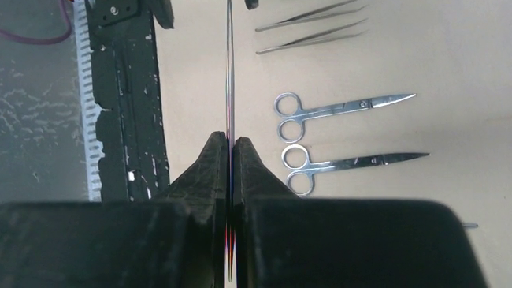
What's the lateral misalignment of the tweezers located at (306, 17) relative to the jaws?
Right 7.5 centimeters
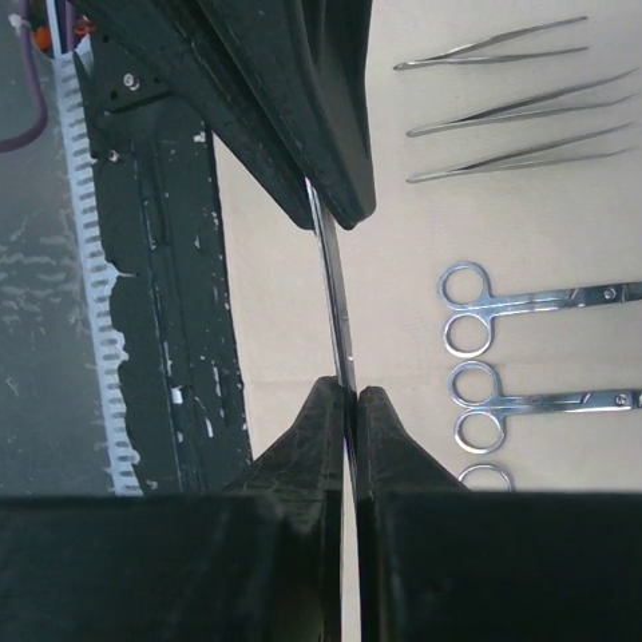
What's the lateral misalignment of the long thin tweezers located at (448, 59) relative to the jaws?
Right 5.0 centimeters
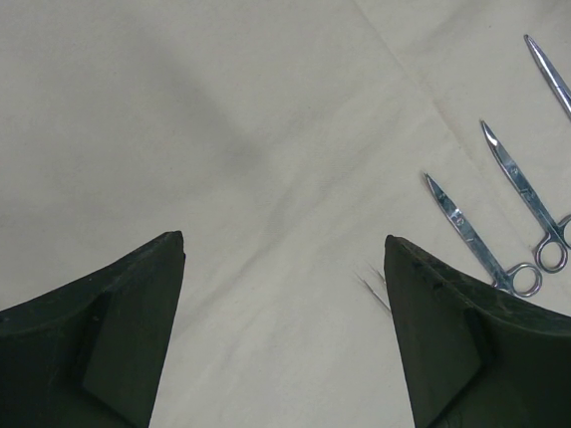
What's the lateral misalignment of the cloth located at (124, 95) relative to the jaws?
Left 9.7 centimeters
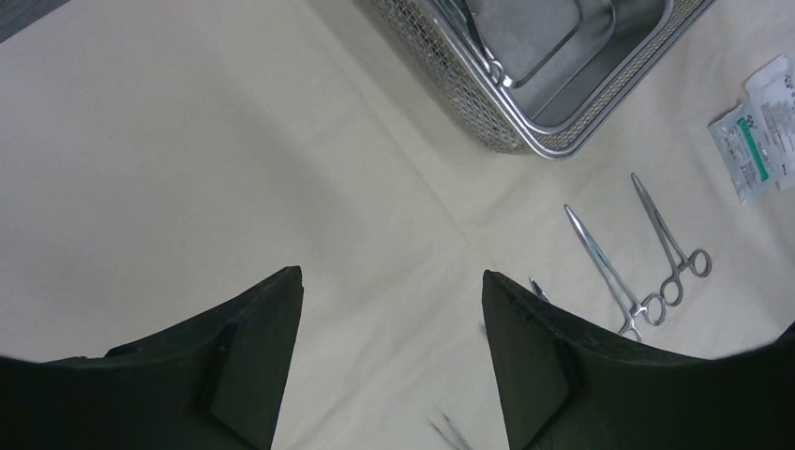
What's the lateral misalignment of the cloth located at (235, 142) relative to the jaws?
Left 9.9 centimeters
